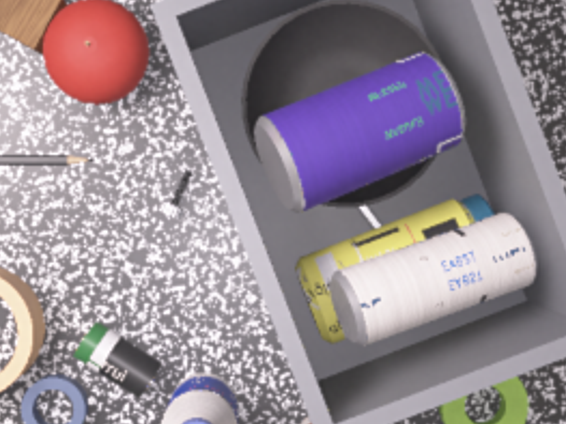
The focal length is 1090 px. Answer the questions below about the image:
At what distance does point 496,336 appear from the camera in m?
0.77

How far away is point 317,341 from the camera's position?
0.85 meters

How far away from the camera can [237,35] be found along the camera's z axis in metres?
0.85

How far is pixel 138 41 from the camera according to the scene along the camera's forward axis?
796 millimetres

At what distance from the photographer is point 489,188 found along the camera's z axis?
83.9cm

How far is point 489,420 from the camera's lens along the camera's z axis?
0.86 metres

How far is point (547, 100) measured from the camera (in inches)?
33.90

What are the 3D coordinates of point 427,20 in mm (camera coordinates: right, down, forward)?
(108, -144, 831)

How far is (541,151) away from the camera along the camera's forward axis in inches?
27.18

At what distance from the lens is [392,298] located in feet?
2.33
